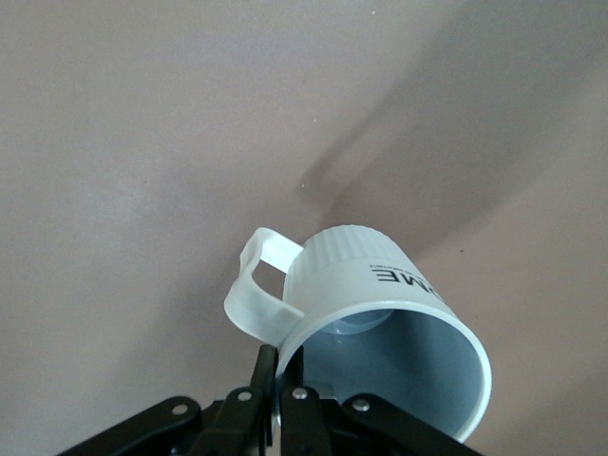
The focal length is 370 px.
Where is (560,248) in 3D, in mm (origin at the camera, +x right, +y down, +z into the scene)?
(194, 14, 278)

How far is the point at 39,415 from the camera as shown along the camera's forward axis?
32.7 cm

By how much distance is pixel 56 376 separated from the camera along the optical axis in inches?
12.19

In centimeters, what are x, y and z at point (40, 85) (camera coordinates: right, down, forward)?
(-16.3, -8.8, 22.4)

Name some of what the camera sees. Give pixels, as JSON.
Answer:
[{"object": "cup", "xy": [380, 314]}]

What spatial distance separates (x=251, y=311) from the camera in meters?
0.155

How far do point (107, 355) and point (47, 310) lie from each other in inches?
2.33

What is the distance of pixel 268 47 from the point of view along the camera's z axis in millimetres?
221

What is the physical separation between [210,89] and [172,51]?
0.030m

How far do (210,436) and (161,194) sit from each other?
0.194 metres

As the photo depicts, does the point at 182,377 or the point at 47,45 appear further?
the point at 182,377

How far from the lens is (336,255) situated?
0.596ft

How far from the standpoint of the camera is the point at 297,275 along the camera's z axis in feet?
0.623

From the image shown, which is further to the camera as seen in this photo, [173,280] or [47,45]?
[173,280]

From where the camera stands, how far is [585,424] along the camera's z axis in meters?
0.352

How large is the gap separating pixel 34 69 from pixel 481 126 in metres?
0.282

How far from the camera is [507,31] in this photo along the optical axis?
220mm

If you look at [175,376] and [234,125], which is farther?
[175,376]
